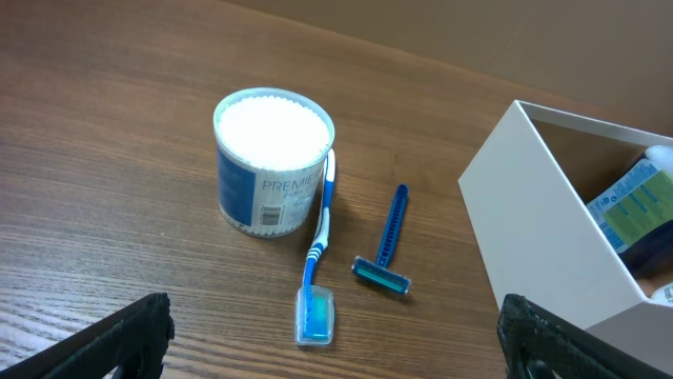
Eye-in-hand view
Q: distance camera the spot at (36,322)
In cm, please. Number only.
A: 18.9
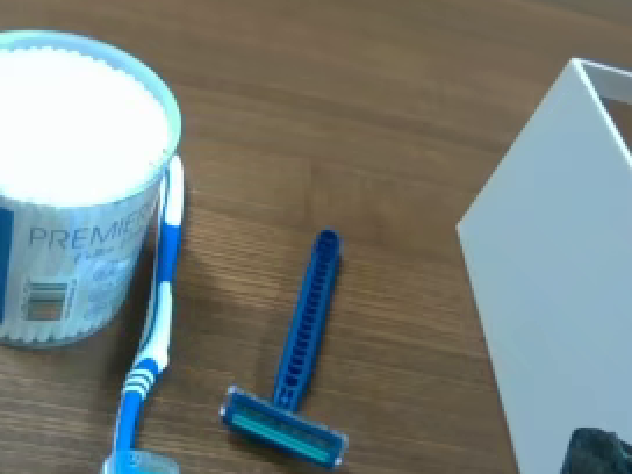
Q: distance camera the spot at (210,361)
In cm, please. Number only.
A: 28.2
